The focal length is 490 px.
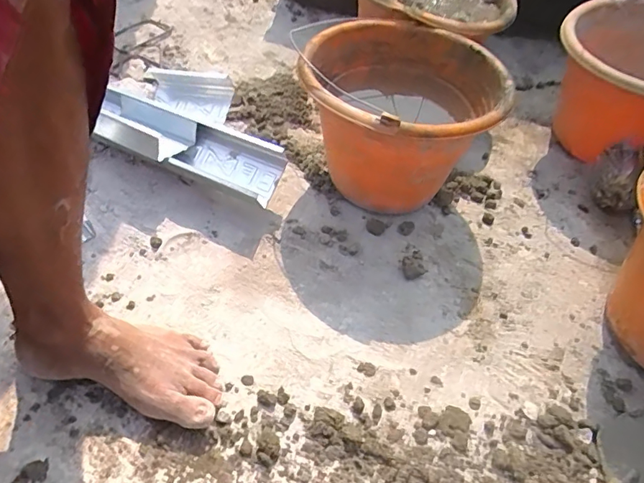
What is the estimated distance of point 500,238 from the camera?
657 mm

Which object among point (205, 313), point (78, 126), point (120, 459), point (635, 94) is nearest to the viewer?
point (78, 126)

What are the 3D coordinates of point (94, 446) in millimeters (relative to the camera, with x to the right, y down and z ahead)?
(-216, 194, 463)

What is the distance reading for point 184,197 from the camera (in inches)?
25.90

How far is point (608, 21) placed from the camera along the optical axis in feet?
2.407

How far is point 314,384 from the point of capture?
51.7cm

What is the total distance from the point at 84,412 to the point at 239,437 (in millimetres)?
155

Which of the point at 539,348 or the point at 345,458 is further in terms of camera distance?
the point at 539,348

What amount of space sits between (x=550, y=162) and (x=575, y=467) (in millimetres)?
442

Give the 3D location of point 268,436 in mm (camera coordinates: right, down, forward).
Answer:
(-51, 187, 467)

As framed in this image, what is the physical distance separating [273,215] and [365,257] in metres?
0.134

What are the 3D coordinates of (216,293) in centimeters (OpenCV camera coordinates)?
(-12.4, 6.1, 57.4)

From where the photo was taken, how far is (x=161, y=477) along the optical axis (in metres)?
0.452

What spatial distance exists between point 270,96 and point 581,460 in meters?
0.649

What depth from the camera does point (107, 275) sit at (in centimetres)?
58.0

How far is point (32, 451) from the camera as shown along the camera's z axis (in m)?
0.457

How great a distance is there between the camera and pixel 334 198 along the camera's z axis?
0.675m

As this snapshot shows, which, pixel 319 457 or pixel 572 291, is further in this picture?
pixel 572 291

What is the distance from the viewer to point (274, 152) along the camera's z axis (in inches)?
24.54

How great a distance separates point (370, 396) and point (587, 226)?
40.3cm

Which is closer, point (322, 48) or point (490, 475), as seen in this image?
point (490, 475)

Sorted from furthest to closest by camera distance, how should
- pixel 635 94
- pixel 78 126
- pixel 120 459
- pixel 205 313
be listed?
pixel 635 94
pixel 205 313
pixel 120 459
pixel 78 126

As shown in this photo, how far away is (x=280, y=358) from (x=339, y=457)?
11.9 centimetres
